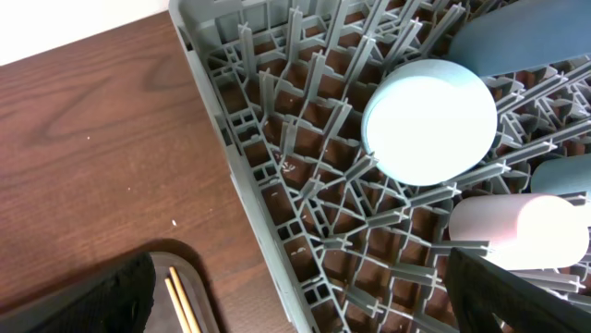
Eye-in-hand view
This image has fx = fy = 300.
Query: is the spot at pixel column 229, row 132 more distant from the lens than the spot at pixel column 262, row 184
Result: No
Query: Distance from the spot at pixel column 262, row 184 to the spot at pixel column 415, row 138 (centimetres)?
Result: 15.8
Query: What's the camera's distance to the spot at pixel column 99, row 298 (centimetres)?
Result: 7.0
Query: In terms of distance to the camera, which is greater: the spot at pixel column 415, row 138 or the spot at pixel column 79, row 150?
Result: spot at pixel column 79, row 150
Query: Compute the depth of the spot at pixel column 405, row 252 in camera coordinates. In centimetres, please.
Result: 31.9
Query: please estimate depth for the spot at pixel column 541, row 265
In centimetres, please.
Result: 24.1
